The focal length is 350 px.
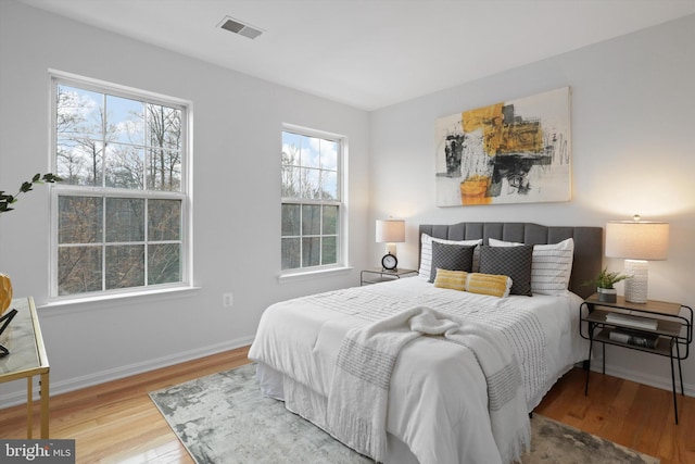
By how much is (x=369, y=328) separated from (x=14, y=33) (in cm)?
302

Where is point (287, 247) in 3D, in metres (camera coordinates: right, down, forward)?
(-0.69, 0.17, 4.04)

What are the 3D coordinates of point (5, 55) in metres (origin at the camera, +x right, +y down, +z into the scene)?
(-2.26, -1.16, 2.34)

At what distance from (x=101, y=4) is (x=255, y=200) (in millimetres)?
1888

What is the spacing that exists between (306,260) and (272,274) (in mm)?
553

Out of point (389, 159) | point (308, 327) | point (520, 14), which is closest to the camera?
point (308, 327)

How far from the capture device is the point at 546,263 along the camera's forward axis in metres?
2.88

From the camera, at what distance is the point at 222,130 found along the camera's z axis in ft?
11.1

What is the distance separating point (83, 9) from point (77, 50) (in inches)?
11.8

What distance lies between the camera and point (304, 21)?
262 cm

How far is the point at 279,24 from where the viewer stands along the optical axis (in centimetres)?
266

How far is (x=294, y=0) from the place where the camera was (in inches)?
93.3

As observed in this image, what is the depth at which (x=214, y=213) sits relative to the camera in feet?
11.0

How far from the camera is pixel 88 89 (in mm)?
2779

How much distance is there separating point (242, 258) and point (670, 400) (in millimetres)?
3593

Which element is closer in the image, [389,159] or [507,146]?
[507,146]

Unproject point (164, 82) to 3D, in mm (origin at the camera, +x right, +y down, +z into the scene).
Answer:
(-1565, -1282, 3035)

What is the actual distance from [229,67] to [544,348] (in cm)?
351

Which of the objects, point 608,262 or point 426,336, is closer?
point 426,336

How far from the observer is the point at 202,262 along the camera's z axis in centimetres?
327

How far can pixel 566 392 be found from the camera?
2576 mm

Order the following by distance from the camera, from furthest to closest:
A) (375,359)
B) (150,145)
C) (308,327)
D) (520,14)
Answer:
(150,145) → (520,14) → (308,327) → (375,359)
